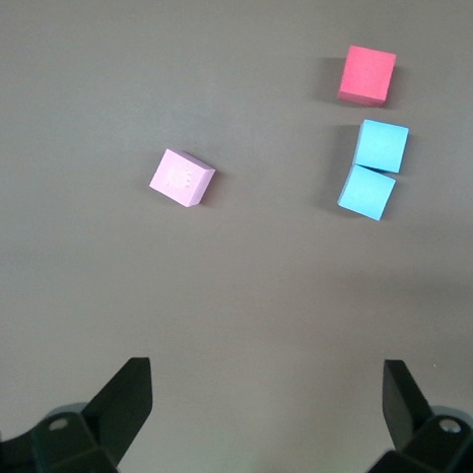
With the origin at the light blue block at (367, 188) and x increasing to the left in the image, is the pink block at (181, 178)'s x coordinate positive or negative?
positive
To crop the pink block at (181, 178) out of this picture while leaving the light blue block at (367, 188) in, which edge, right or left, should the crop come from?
left
